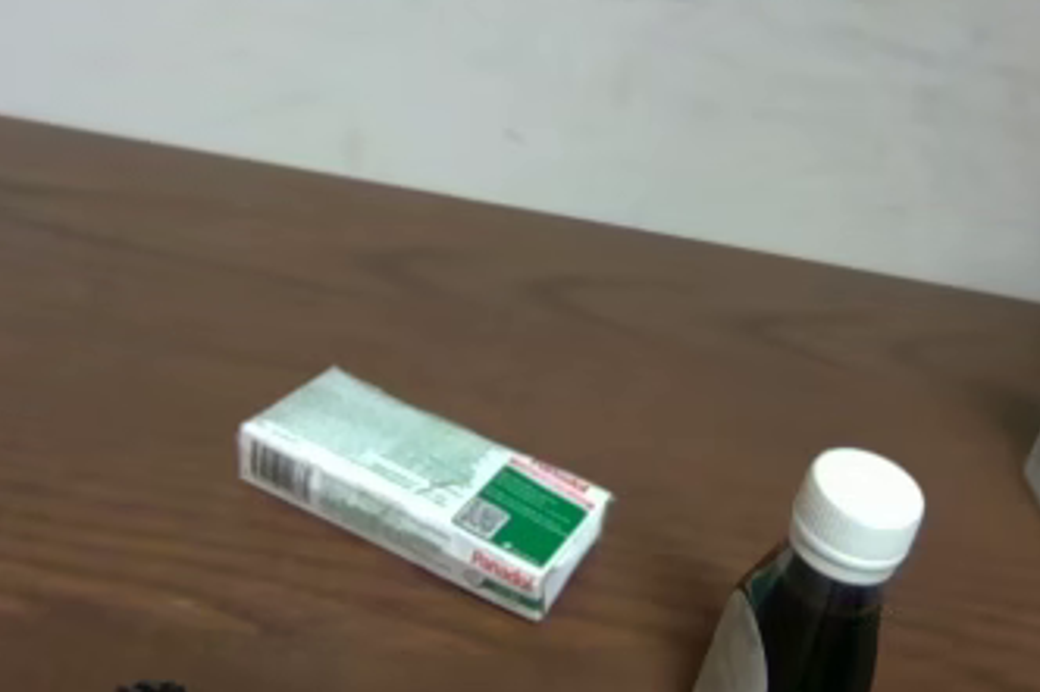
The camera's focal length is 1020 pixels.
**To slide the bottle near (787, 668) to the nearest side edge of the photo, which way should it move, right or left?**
Right

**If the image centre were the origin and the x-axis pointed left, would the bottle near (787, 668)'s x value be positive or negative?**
Negative

